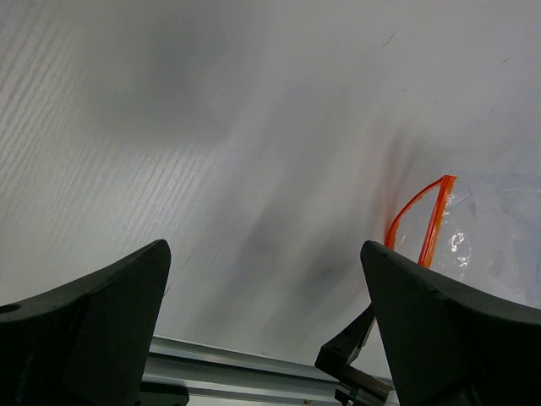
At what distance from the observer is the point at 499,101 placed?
0.343 m

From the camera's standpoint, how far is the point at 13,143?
0.190m

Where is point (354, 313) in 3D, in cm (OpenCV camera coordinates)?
(9.7, 12.6, 38.5)

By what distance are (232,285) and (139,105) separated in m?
0.168

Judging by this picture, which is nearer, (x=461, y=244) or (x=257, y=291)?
(x=257, y=291)

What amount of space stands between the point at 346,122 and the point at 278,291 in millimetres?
169

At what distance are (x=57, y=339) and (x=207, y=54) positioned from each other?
0.628ft

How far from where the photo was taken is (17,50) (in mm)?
175

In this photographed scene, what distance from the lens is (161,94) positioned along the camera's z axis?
212mm

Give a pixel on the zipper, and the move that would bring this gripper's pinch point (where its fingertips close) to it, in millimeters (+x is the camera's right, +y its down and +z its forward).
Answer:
[437, 215], offset (142, -11, 129)

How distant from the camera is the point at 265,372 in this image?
36.8 cm

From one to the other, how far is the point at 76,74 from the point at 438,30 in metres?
0.280

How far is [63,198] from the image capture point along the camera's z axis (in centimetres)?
21.3

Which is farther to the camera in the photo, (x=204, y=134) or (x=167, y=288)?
(x=167, y=288)

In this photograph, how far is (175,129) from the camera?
8.82 inches

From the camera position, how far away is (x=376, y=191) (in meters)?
0.323

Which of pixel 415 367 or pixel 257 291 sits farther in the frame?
pixel 257 291

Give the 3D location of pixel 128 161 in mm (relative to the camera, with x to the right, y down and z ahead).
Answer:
(-96, -30, 220)
